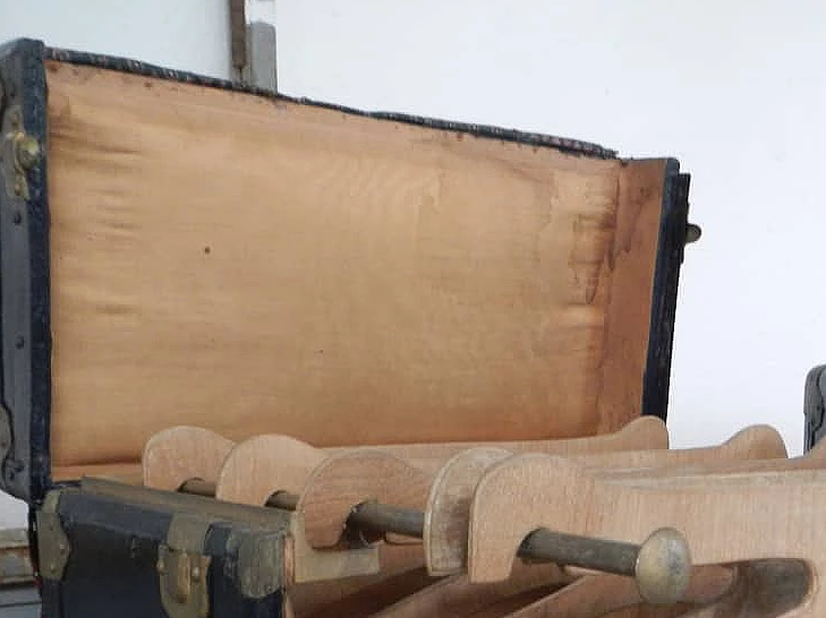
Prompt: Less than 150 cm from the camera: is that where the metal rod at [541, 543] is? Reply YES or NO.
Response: YES

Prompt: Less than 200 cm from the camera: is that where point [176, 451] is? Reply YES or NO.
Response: YES

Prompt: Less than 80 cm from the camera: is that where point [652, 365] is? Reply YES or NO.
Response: NO

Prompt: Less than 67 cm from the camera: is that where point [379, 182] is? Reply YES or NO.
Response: NO

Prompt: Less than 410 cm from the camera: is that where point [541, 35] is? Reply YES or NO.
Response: YES

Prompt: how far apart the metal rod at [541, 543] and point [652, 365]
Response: ~58.3 cm

